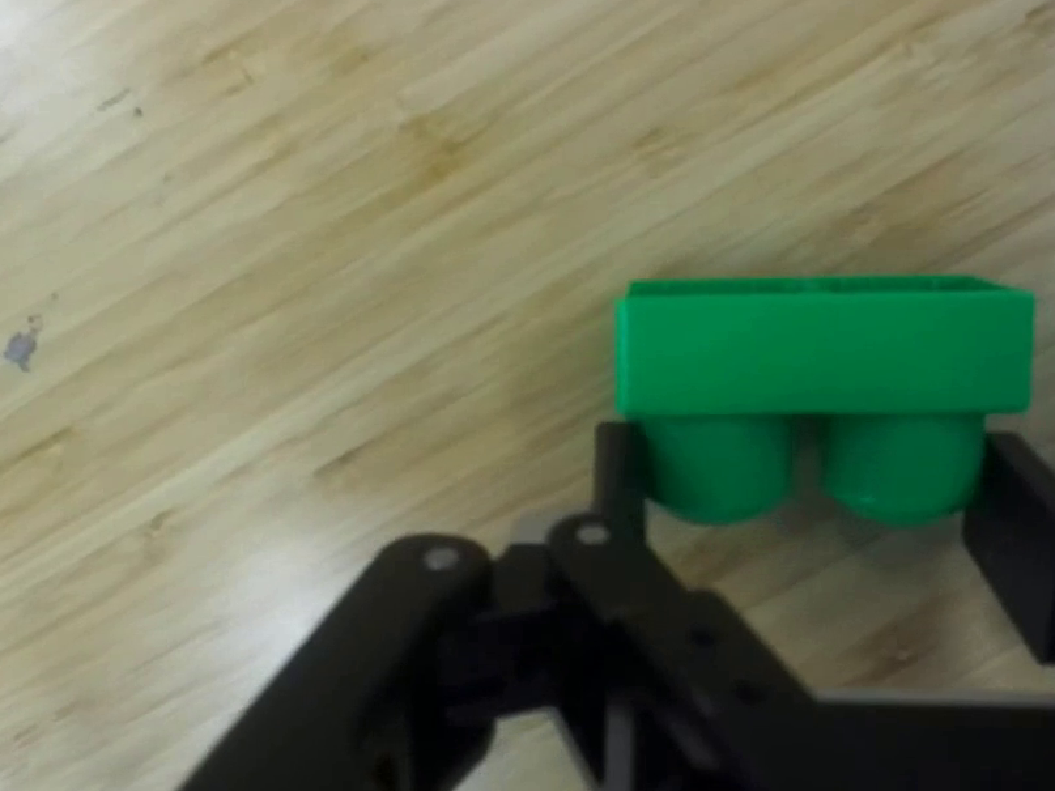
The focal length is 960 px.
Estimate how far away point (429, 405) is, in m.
0.176
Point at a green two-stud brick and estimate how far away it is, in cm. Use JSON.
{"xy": [881, 360], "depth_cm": 13.5}
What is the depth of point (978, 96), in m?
0.171
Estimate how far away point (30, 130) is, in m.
0.177
